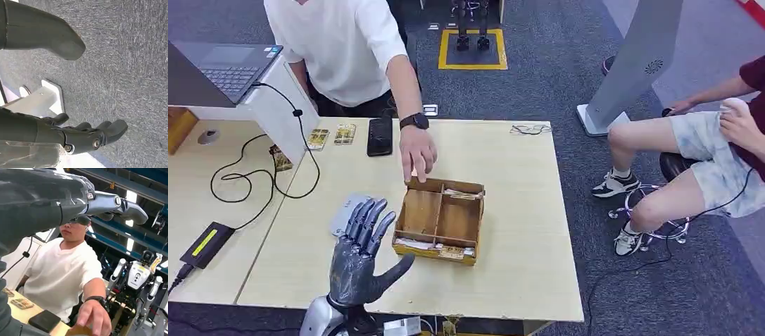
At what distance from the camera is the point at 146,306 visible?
2009 mm

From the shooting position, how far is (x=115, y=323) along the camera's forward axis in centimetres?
216.8

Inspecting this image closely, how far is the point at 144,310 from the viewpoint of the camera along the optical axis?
2.016m

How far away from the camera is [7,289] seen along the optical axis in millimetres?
702
